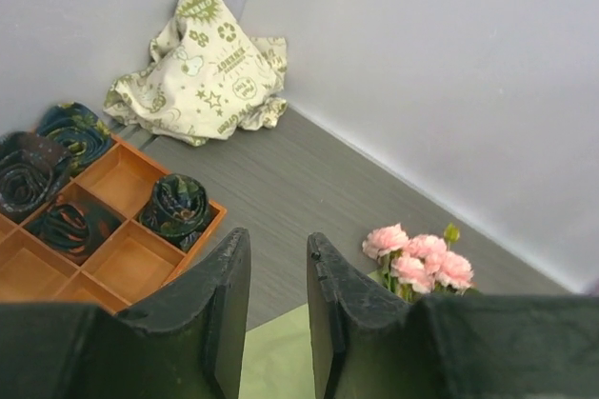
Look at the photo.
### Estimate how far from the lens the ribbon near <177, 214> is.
493 mm

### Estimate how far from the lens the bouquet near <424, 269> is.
609 mm

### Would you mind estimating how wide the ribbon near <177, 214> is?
79 mm

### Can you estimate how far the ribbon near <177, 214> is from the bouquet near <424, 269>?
365 mm

